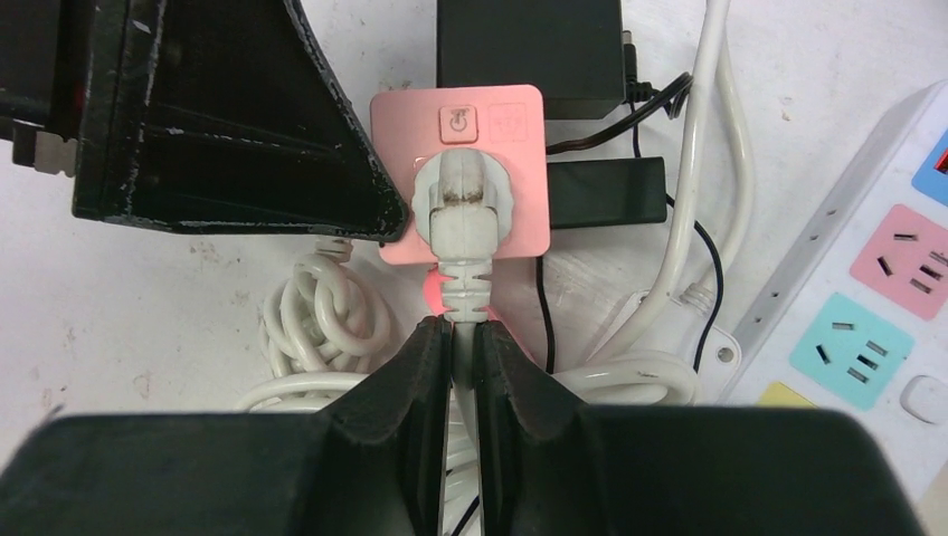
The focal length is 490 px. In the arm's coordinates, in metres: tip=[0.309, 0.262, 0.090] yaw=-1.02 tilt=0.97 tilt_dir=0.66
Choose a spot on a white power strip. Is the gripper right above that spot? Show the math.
White power strip: pixel (841, 334)
Where the gripper would land: (460, 326)
Error right in the image ≈ 0.141 m
Error up in the image ≈ -0.004 m
Image right, in the arm's axes = (cos(yaw), sin(yaw)) = (cos(-1.02), sin(-1.02)) = (0.523, -0.852)
Image up, in the arm's axes = (-sin(yaw), cos(yaw)) = (0.852, 0.523)
Move = error right * image right + error up * image up = 0.141 * (0.523, -0.852) + (-0.004) * (0.852, 0.523) = (0.070, -0.122) m
Goal = tip + move = (0.309, 0.262) + (0.070, -0.122) = (0.379, 0.140) m
Length of the move = sqrt(0.070^2 + (-0.122)^2) = 0.141 m
Lined up (within 0.02 m)? 0.141 >= 0.02, so no
